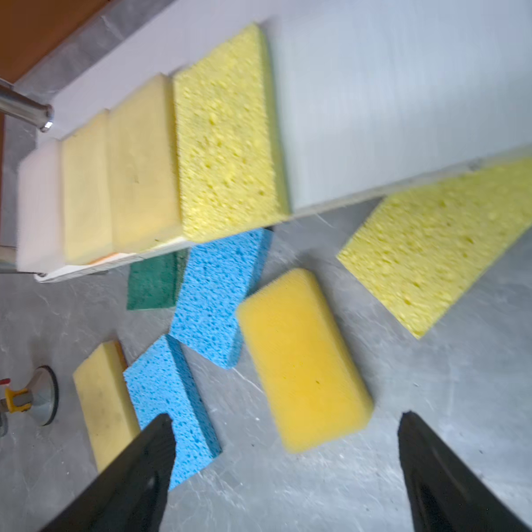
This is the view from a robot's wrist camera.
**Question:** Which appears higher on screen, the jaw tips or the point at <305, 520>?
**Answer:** the jaw tips

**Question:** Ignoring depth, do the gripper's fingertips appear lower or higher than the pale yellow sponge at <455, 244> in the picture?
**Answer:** lower

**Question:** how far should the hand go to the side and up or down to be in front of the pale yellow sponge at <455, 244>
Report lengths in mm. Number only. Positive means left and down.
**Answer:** (-108, -11)

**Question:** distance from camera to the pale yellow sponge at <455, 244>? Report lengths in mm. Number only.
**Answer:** 186

